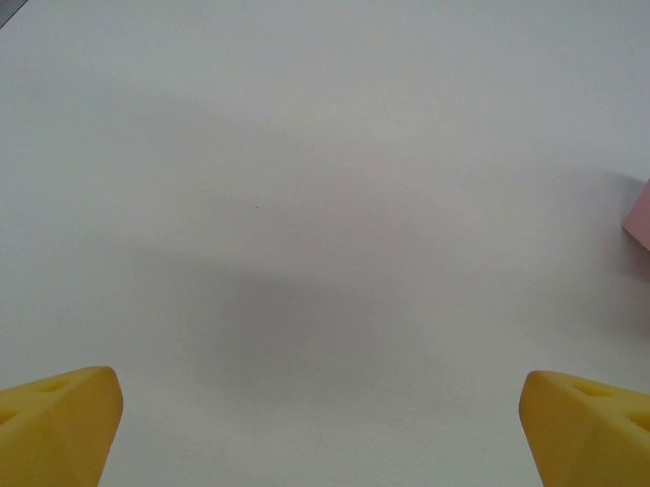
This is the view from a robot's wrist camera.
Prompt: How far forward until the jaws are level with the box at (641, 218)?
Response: 172 millimetres

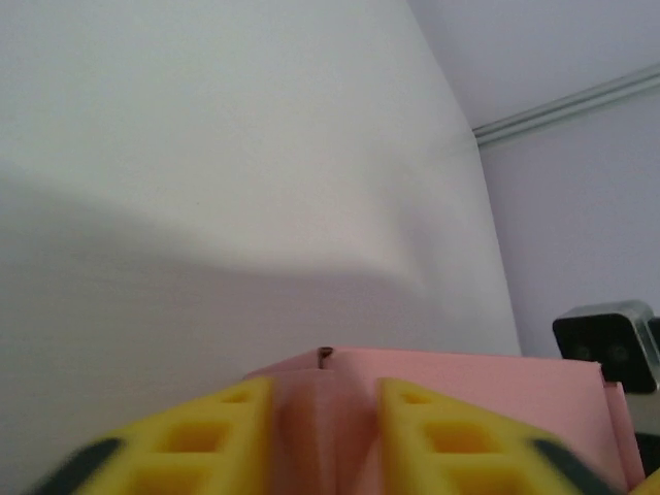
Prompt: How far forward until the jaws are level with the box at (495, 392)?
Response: 23 millimetres

